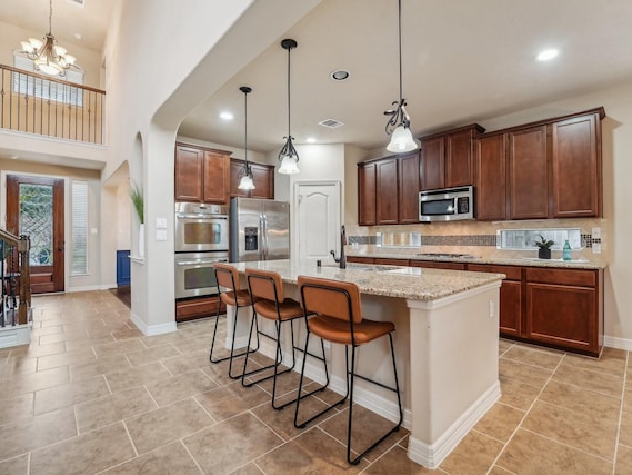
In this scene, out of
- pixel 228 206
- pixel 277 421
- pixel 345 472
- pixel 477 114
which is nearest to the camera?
pixel 345 472

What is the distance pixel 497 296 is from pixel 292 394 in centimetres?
166

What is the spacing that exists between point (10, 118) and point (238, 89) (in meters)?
5.11

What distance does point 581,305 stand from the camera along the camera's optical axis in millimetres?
2979

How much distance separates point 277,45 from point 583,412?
11.5 feet

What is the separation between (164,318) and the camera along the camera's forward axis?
399cm

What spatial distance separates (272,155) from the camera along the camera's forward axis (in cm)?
604

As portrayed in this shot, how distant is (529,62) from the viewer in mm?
2835

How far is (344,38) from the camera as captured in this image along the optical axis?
257 cm

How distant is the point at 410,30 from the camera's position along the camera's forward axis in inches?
96.6

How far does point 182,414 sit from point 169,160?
2.97 meters

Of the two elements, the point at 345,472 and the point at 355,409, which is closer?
the point at 345,472

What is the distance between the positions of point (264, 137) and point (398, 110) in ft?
11.2

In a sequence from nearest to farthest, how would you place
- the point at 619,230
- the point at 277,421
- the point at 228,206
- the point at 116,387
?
the point at 277,421 < the point at 116,387 < the point at 619,230 < the point at 228,206

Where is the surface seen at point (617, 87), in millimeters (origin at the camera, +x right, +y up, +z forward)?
(3128, 1557, 3220)

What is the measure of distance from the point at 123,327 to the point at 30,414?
2.10m

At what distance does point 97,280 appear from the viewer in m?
7.22

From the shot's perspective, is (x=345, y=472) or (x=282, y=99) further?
(x=282, y=99)

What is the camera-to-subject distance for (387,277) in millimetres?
2145

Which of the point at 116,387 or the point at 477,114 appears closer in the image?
the point at 116,387

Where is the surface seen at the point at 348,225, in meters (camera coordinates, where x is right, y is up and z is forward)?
(0.56, 0.21, 5.43)

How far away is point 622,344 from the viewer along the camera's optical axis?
3200 mm

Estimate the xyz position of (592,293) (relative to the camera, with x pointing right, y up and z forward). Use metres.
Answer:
(2.59, -0.52, 2.91)
